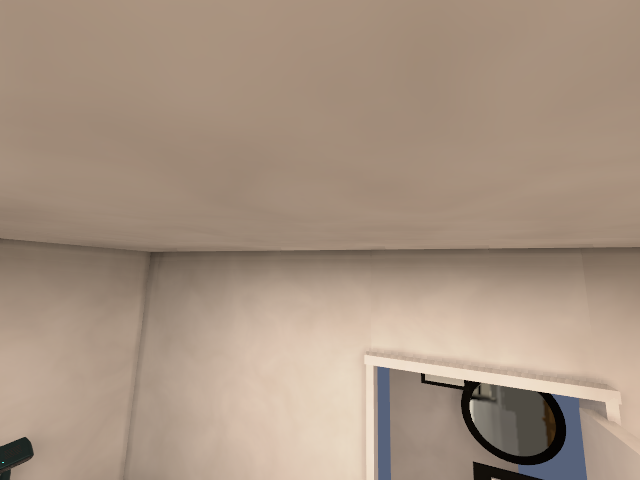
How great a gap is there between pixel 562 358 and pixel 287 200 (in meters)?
1.50

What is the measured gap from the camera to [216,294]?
6.089 feet

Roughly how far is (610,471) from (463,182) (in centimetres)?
143.1

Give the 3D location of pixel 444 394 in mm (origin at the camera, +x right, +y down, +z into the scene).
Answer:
(1072, 1331, 2032)

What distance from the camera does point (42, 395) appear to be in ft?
4.98

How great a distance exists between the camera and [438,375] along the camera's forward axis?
1211mm

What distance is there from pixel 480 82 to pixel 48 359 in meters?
2.51

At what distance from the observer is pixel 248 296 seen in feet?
5.75

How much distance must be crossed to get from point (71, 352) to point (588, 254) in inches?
124.10

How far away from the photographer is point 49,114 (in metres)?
0.24

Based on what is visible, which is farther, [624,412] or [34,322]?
[34,322]

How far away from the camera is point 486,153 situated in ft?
0.95

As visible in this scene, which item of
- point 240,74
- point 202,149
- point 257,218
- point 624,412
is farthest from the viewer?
point 624,412

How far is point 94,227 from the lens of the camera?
35.97 inches

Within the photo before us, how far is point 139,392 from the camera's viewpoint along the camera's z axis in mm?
1995

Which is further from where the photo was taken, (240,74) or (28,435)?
(28,435)

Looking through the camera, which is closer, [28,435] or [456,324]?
[456,324]

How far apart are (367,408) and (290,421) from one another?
1.805 feet

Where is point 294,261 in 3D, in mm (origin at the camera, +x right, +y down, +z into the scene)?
(-179, 151, 1660)

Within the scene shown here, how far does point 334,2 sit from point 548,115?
22.4 centimetres

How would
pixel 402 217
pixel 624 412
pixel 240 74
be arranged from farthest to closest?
pixel 624 412 → pixel 402 217 → pixel 240 74

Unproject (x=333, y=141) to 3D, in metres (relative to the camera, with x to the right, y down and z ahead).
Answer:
(0.016, -0.114, 0.273)

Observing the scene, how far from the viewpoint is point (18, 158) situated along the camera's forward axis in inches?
13.28
